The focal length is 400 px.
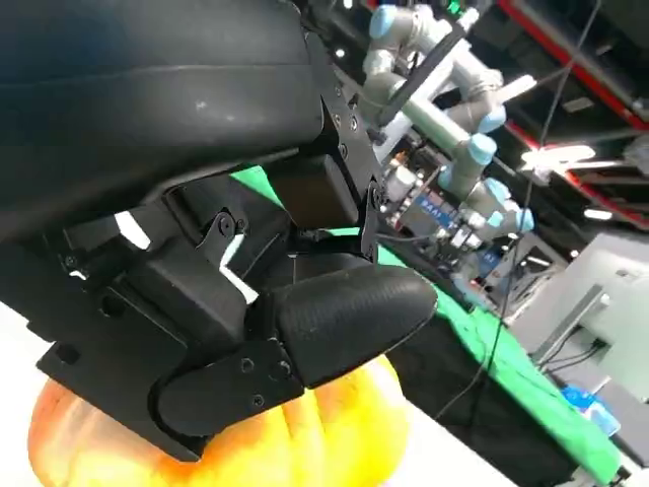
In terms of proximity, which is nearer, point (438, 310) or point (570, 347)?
point (438, 310)

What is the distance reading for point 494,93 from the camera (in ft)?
4.790

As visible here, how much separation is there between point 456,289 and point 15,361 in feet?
3.424

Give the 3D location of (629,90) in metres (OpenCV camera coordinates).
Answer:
(2.329, -1.204, 3.071)

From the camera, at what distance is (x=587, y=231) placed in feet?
16.696

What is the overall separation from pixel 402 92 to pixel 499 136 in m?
4.884

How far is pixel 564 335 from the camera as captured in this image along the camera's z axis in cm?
124.5

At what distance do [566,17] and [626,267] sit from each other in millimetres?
2699

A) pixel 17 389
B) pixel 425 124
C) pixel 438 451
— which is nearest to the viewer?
pixel 17 389

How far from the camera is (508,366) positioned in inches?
28.36

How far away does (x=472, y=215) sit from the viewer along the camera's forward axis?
1112mm

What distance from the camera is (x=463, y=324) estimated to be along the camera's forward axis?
2.441ft

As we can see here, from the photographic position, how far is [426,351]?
27.90 inches

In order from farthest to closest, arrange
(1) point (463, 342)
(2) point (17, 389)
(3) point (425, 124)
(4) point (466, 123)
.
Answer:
(4) point (466, 123) > (3) point (425, 124) > (1) point (463, 342) > (2) point (17, 389)

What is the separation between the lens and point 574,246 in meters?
5.079

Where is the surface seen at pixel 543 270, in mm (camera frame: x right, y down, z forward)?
(2727, 327, 5084)

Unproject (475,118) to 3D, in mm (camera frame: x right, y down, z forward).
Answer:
(541, -474, 1483)

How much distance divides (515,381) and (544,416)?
0.263 feet

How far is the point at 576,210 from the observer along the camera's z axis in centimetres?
504.0

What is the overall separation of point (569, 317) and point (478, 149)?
655 mm

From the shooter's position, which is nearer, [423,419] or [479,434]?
[423,419]

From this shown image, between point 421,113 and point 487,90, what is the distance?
52.8 centimetres

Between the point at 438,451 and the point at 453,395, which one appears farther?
the point at 453,395
